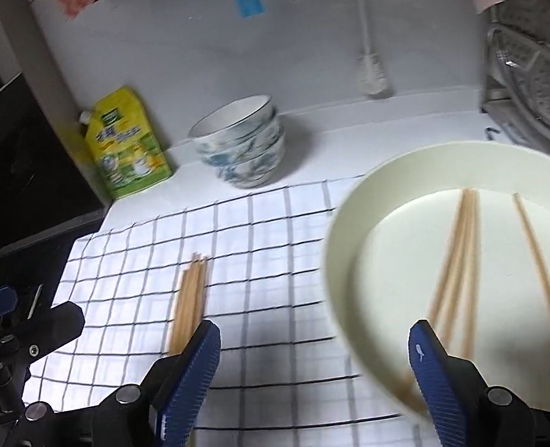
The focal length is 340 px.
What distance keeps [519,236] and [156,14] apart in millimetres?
532

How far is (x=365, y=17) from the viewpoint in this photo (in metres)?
0.394

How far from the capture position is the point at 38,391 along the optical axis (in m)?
0.313

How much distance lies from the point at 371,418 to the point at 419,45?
1.581ft

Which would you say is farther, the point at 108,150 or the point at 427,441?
the point at 108,150

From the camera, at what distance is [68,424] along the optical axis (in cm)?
6.4

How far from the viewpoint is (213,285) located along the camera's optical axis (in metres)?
0.361

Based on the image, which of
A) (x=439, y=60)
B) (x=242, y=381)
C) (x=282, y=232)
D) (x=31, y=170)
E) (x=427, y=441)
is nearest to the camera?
(x=427, y=441)

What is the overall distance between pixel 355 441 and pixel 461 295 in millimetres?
147

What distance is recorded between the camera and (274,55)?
1.482 feet

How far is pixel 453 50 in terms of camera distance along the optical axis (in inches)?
16.43

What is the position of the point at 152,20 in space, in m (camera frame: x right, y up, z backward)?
(-0.185, 0.295, -0.407)

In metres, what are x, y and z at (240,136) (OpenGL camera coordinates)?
(-0.042, 0.102, -0.390)

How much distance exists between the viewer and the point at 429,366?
0.087 m

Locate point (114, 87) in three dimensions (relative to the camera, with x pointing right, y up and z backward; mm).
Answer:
(-266, 223, -478)

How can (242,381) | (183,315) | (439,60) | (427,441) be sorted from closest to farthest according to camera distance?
1. (427,441)
2. (242,381)
3. (183,315)
4. (439,60)

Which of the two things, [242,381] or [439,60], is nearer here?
[242,381]

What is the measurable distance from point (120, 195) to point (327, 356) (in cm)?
46.9

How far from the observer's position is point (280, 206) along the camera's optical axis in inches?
15.80

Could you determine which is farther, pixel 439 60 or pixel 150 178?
pixel 150 178

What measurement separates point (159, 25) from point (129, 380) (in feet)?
1.511

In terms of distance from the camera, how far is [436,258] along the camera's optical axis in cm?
27.7

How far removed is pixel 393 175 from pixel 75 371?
1.373 feet
